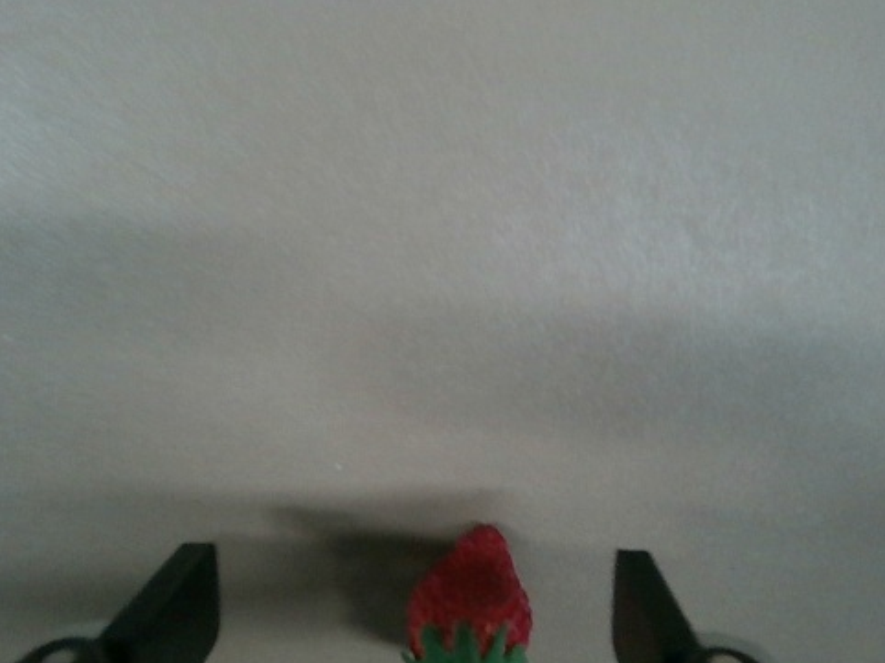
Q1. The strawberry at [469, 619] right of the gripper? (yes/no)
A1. yes

